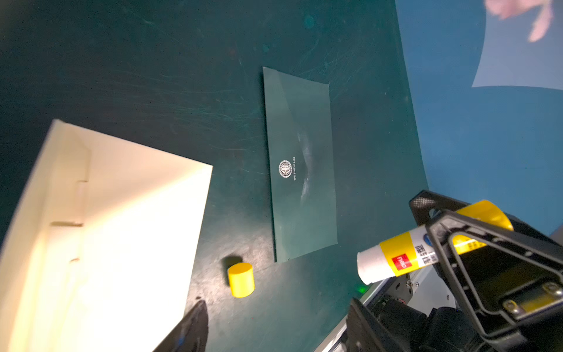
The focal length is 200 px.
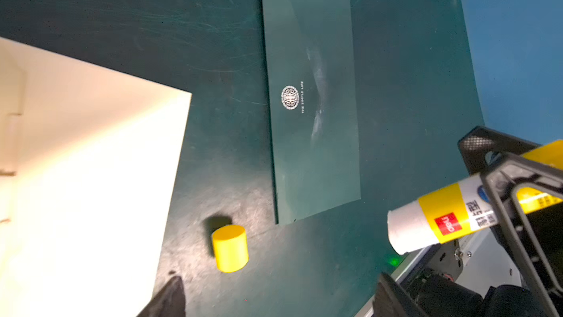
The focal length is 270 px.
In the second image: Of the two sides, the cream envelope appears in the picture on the left.
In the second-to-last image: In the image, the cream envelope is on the left.
